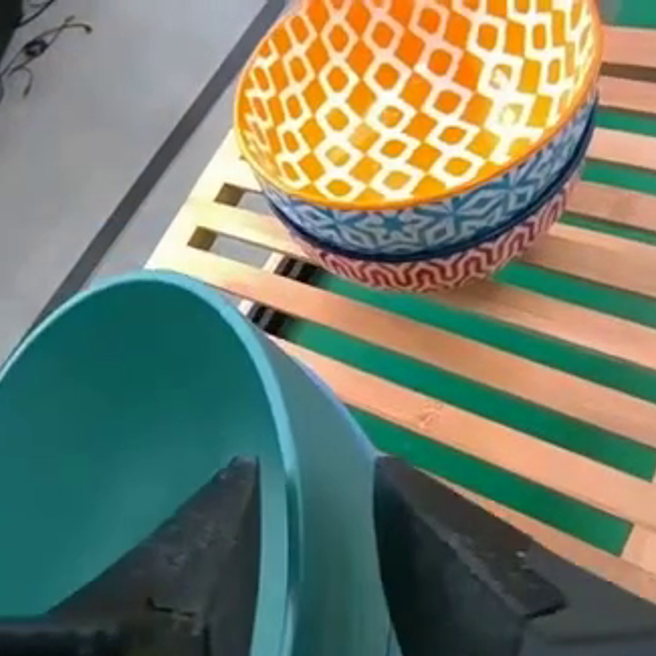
### Which vertical edge of the frame is not the closest one to the teal bowl located at (146, 390), left or right? Format: JSON
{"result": "right"}

### Want the teal bowl located at (146, 390) closer to the image centre? Push it from which side, left or right? Format: JSON
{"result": "left"}

